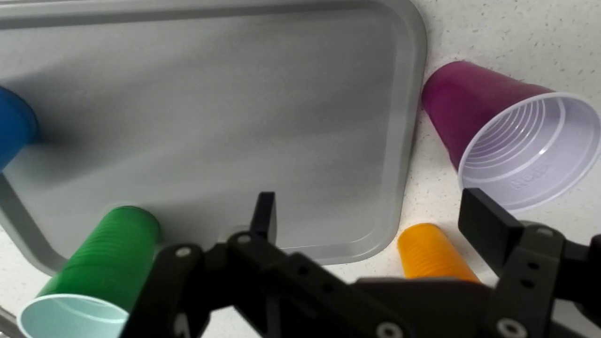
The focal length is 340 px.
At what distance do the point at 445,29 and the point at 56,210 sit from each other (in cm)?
41.8

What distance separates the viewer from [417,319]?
0.264 feet

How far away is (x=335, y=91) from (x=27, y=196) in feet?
1.071

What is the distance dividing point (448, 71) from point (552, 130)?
0.091 metres

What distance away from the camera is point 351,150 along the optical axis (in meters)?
0.346

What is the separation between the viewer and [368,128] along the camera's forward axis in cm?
33.3

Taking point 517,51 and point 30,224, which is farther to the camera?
point 30,224

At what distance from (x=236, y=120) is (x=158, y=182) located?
0.109 m

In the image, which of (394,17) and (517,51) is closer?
(394,17)

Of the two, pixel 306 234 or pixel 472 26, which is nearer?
pixel 472 26

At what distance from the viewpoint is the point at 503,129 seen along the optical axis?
0.920ft

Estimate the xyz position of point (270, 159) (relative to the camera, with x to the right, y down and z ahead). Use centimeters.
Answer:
(-3.3, -0.5, 34.5)

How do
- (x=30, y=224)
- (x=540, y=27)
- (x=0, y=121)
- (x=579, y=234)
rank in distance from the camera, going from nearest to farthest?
(x=0, y=121) < (x=540, y=27) < (x=30, y=224) < (x=579, y=234)

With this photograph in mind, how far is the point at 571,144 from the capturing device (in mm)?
244

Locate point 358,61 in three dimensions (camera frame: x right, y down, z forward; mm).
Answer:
(47, -90, 296)

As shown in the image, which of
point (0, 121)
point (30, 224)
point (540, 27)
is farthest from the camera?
point (30, 224)

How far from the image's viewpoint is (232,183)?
1.171ft

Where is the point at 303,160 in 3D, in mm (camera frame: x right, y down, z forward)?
(0, -4, 349)

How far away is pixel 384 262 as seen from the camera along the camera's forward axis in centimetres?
45.1

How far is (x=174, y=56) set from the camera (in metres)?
0.282

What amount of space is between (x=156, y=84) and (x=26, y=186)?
0.593 ft

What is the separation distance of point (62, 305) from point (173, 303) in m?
0.311

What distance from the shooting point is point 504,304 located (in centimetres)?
7.6
